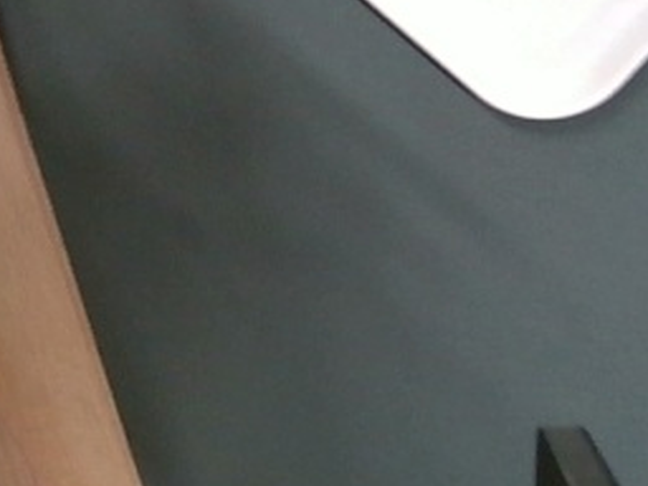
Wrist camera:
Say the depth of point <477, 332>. Point <477, 332> sits about 15.2 inches away.
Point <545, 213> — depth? Somewhere near 14.5 inches.
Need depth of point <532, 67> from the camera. Looks like 13.8 inches.
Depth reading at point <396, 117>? It's about 14.5 inches away.
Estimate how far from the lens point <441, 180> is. Around 14.7 inches.
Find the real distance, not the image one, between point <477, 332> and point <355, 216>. approx 2.6 inches
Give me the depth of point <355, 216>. 15.1 inches, roughly.
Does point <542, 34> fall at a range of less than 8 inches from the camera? No.
